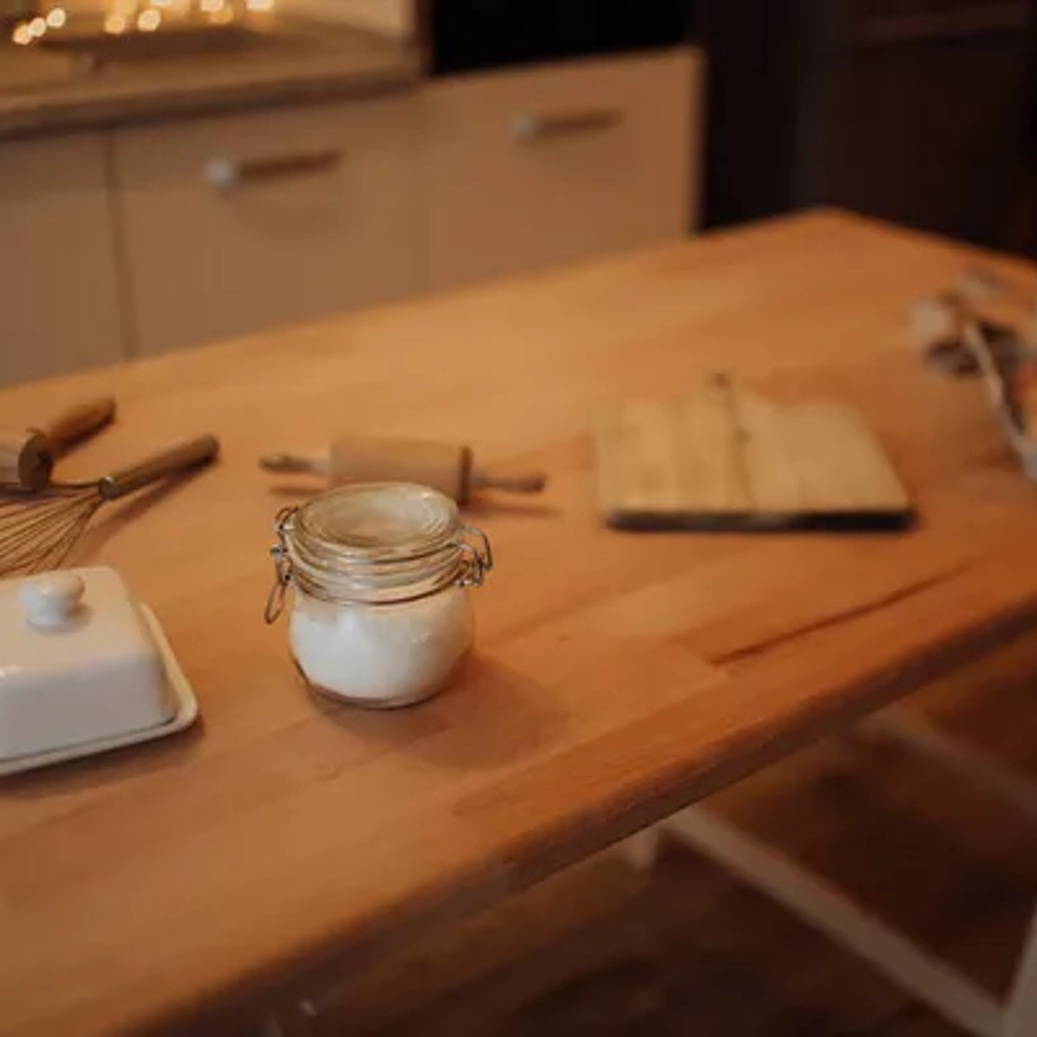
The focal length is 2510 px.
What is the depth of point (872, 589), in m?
1.62
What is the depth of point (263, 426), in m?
1.84
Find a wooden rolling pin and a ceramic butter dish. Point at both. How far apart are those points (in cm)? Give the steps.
Wooden rolling pin: at (405, 465), depth: about 169.8 cm
Ceramic butter dish: at (55, 672), depth: about 141.2 cm
Offset across the image: about 21.8 cm
Depth offset = 169.8 - 141.2 = 28.6 cm
Distance = sqrt(offset across the image^2 + depth offset^2) = sqrt(21.8^2 + 28.6^2) = 36.0 cm
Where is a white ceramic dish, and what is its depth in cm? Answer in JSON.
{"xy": [34, 760], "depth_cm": 142.3}
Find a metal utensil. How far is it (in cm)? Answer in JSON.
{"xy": [29, 522], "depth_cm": 167.4}
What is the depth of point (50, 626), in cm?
144.4
